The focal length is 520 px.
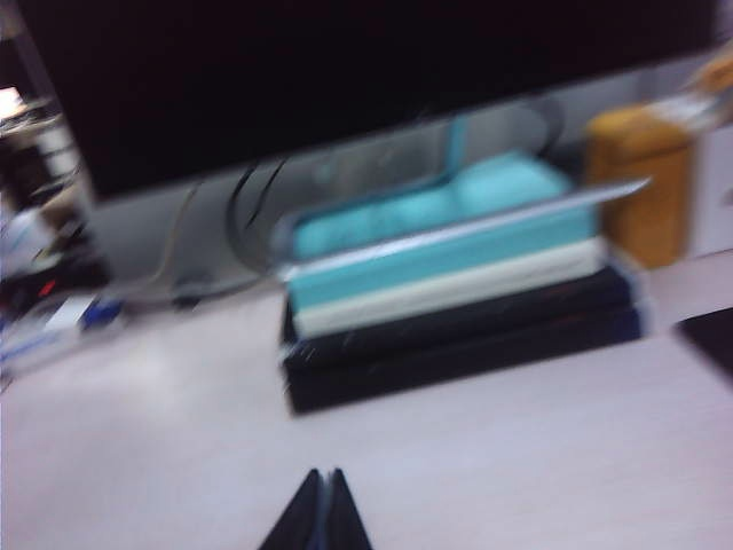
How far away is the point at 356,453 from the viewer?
0.379 metres

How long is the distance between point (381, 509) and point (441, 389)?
0.380 ft

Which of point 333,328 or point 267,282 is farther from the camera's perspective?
point 267,282

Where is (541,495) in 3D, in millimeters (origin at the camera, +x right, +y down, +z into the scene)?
(102, 135, 319)

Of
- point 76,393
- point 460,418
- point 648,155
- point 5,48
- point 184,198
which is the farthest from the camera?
point 5,48

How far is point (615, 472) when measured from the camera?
0.322 m

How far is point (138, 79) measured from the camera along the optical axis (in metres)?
0.387

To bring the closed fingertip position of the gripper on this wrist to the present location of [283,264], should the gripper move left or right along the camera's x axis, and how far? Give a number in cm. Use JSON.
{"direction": "left", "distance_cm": 6.8}

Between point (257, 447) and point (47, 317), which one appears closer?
point (257, 447)

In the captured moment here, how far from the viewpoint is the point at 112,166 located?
1.357 feet

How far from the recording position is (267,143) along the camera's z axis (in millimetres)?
424

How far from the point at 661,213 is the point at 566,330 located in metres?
0.163

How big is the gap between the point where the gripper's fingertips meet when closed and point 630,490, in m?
0.282

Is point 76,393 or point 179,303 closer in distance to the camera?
point 76,393

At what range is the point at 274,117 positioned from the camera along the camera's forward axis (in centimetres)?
41.5

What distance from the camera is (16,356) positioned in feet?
1.895

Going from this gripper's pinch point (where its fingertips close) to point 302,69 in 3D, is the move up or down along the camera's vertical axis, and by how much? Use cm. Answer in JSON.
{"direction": "up", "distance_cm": 19.4}

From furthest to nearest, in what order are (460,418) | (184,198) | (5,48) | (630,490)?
1. (5,48)
2. (184,198)
3. (460,418)
4. (630,490)

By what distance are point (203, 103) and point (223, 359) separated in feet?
0.822

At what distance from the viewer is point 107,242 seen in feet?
2.052

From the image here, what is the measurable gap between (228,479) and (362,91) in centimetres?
31.3

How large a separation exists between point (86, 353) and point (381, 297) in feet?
1.227

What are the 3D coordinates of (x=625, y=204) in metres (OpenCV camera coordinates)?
(0.228, -0.062, 0.472)

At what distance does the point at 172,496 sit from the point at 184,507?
17 mm

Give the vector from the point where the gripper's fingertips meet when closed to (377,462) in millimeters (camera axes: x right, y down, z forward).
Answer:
(12, 96, 272)

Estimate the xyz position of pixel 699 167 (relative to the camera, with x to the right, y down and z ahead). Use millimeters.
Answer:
(292, -94, 468)

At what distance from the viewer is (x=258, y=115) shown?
412mm
